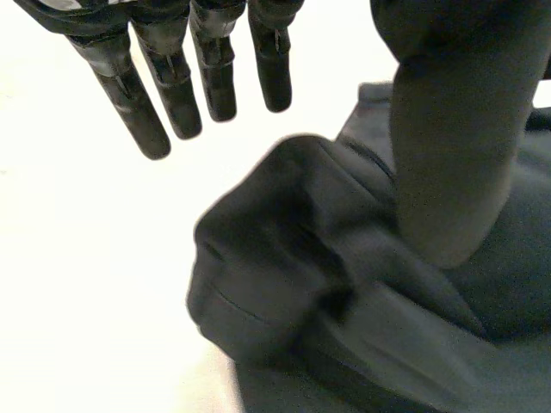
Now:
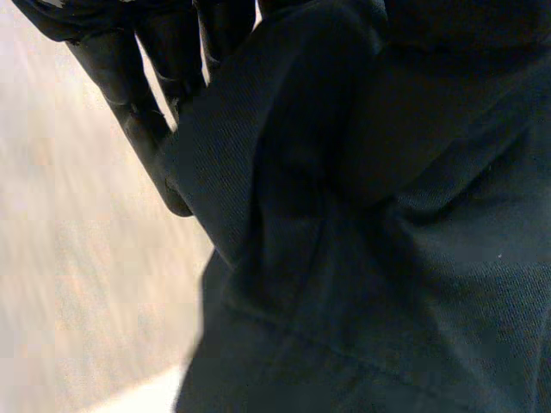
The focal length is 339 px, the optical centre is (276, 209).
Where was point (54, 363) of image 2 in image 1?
out of view
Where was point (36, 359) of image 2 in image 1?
out of view
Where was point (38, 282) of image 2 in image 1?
out of view
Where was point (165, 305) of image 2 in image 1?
[21, 148]
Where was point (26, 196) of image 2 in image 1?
out of view
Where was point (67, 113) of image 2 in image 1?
out of view
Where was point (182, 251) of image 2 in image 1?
[35, 94]
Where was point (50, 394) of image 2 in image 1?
out of view
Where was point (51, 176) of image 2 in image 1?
out of view
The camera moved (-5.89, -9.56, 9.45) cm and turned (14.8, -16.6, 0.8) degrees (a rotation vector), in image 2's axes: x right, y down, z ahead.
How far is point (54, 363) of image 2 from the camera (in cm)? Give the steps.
Same point in image 1: out of view, so can't triangulate
Estimated depth ≈ 49.6 cm
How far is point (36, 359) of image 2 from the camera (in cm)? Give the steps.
Same point in image 1: out of view, so can't triangulate
Estimated depth ≈ 48.8 cm
